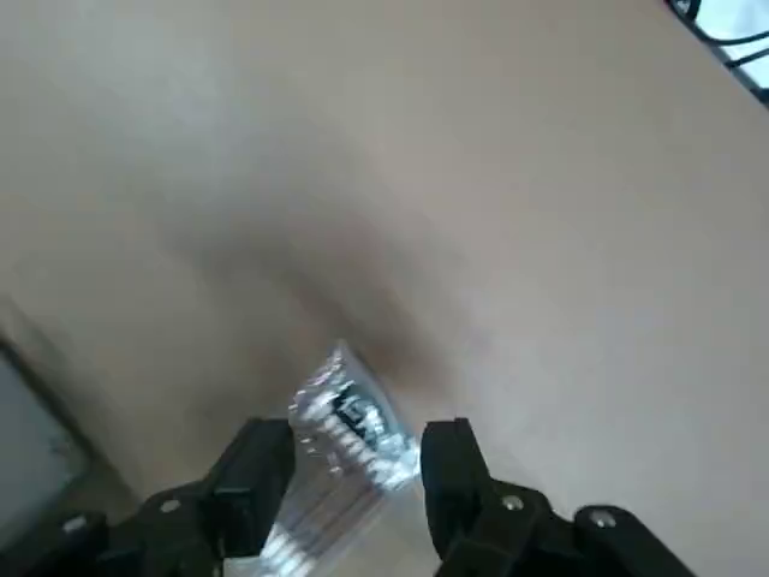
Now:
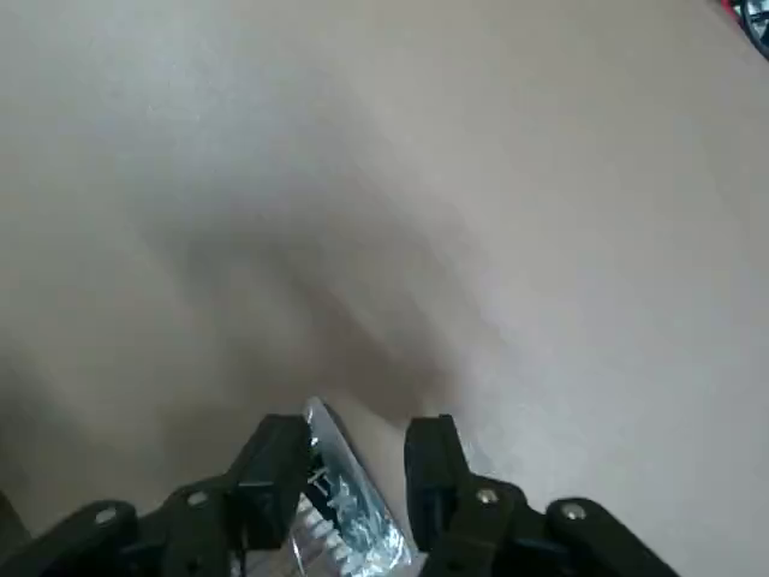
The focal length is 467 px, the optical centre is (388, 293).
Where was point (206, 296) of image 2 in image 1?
[244, 267]
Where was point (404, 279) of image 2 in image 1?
[404, 239]
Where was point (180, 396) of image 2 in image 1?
[231, 350]
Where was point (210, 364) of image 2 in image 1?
[253, 322]
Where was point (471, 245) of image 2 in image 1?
[457, 207]
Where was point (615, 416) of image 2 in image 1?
[587, 335]
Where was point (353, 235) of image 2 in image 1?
[360, 206]
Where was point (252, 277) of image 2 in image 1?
[281, 248]
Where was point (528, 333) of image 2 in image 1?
[509, 274]
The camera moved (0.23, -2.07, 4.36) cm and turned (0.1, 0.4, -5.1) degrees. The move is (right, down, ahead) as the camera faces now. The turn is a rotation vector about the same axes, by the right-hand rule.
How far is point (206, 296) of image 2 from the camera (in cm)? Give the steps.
Same point in image 1: (244, 267)
Lens distortion: small
Without the rotation = (244, 267) rotated by (-0.1, -0.4, 5.1) degrees = (243, 255)
Disparity in y = 255 - 296 = -41 px
Pixels from centre = 255 - 293 = -38 px
Depth = (focal length · move down - pixels from centre · move ahead) / disparity = (467 · (-2.07) - (-38) · 4.36) / (-41) = (-966.69 - (-165.68)) / (-41) = -801.01 / (-41) = 19.5 cm
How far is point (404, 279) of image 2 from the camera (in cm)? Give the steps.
Same point in image 1: (404, 239)
Lens distortion: small
Without the rotation = (404, 239) rotated by (-0.1, -0.4, 5.1) degrees = (405, 241)
Disparity in y = 241 - 279 = -38 px
Pixels from centre = 241 - 293 = -52 px
Depth = (focal length · move down - pixels from centre · move ahead) / disparity = (467 · (-2.07) - (-52) · 4.36) / (-38) = (-966.69 - (-226.72)) / (-38) = -739.97 / (-38) = 19.5 cm
